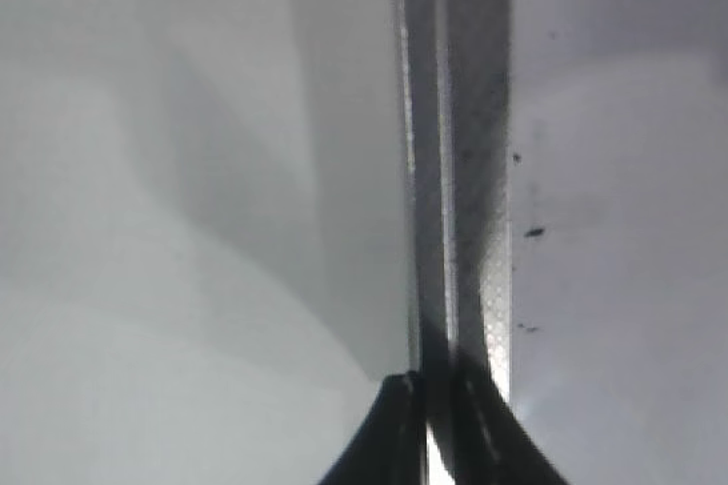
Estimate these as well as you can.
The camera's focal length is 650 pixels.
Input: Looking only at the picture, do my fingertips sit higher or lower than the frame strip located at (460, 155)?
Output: lower
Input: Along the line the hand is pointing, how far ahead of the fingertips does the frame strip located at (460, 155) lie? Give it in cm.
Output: 0.8
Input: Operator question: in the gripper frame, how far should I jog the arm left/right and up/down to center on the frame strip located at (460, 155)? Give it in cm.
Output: right: 0.3 / up: 5.2
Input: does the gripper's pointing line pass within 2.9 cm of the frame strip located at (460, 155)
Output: no
